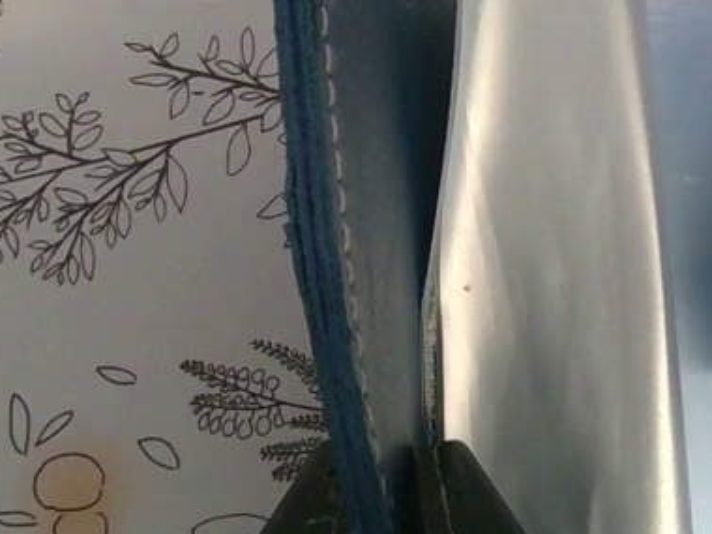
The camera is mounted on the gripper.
* **distance from camera to point (491, 265):** 3.7 in
* **Euclidean point (632, 519)–point (379, 362):** 1.6 in
* **camera depth of point (171, 163):** 4.5 in
* **estimated depth of point (536, 430):** 3.8 in
* **range point (171, 163) to point (536, 430):** 2.4 in
